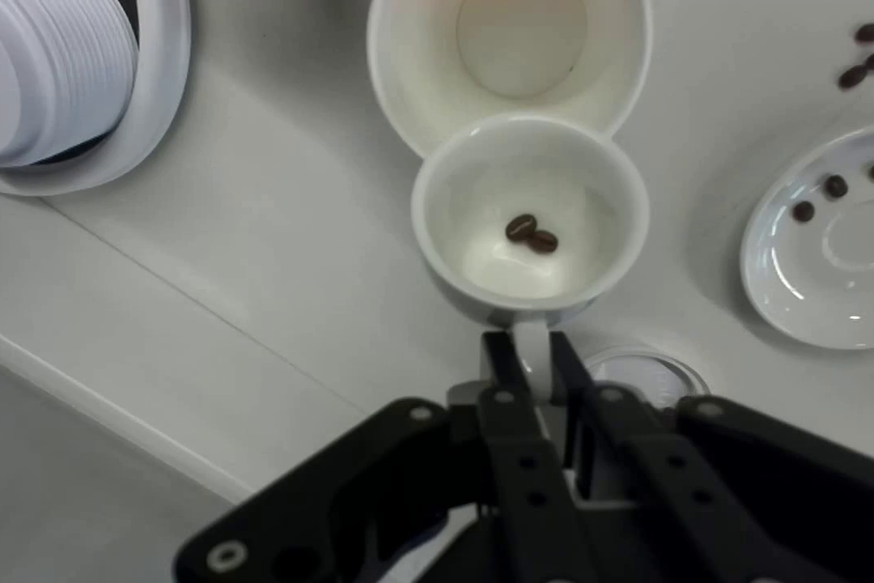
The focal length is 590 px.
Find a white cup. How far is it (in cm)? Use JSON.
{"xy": [523, 164], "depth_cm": 18.1}
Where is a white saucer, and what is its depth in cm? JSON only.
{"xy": [835, 270], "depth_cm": 30.9}
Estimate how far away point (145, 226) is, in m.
0.38
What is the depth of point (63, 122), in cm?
27.1
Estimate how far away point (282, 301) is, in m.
0.39
